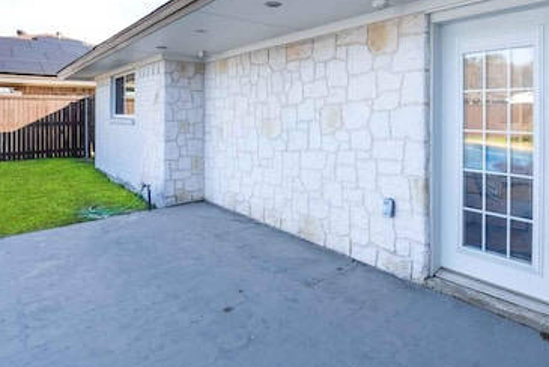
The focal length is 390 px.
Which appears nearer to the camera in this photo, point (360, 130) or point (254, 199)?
point (360, 130)

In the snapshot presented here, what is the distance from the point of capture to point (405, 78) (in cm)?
343

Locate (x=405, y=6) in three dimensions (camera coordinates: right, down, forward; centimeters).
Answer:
(121, -163, 328)

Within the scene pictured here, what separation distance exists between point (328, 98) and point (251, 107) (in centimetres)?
170

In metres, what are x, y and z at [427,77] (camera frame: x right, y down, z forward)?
(1.40, -0.96, 3.28)

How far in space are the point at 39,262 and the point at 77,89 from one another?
12200 millimetres

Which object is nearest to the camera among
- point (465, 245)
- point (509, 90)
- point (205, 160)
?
point (509, 90)

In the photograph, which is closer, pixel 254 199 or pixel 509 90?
pixel 509 90

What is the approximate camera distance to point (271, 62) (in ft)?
17.3

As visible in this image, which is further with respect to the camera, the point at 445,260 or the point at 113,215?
the point at 113,215

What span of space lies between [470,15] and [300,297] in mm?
2804

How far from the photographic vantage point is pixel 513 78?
112 inches

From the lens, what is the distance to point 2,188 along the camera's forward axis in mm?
8463

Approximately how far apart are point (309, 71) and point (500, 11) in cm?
230

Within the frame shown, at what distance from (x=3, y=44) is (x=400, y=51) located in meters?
18.1

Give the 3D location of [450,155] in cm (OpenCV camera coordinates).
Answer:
(162, -25, 337)

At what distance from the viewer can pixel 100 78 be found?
1044cm

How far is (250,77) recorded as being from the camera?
226 inches

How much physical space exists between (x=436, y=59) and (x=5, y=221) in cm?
621

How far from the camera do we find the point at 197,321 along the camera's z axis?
10.5 feet

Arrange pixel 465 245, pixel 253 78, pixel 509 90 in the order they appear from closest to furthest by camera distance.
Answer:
pixel 509 90 → pixel 465 245 → pixel 253 78

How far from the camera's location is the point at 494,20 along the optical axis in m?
2.89

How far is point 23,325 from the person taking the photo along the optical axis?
3.29 m
